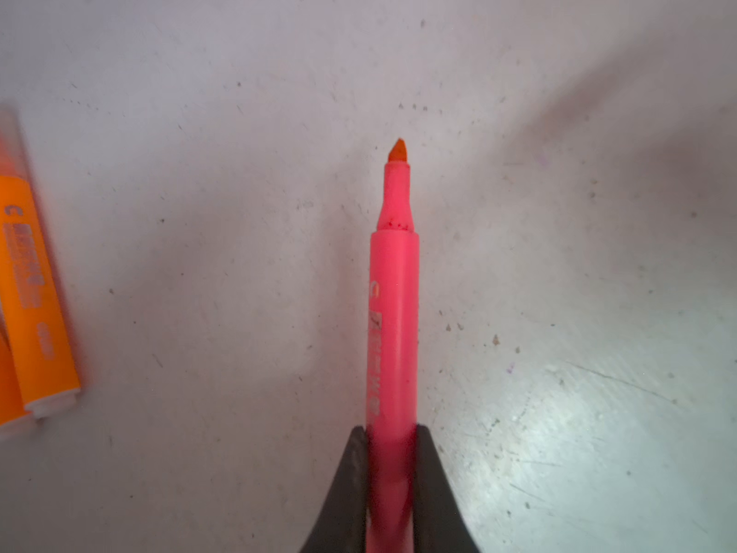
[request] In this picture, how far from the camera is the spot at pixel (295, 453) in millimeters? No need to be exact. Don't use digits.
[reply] One hundred twenty-nine millimetres.
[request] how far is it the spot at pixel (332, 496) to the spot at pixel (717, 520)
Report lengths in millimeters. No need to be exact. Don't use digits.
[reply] One hundred fifty-three millimetres.
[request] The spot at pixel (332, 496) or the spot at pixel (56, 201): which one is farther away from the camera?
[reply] The spot at pixel (56, 201).
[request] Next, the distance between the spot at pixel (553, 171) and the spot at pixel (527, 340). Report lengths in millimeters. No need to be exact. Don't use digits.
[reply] Seventy-one millimetres.
